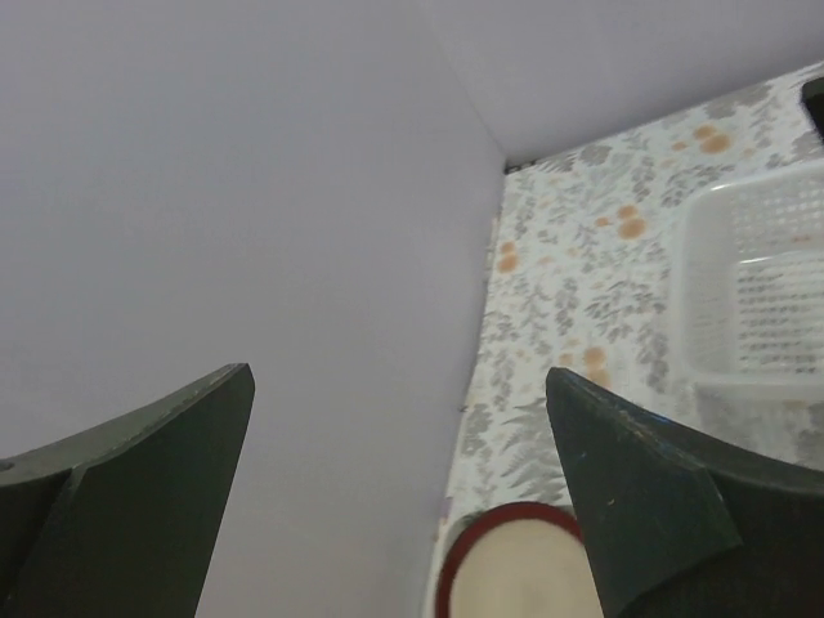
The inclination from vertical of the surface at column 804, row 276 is 88 deg.
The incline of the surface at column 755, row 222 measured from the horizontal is 81 deg.
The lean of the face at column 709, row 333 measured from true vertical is 9 deg.
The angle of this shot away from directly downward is 54 deg.
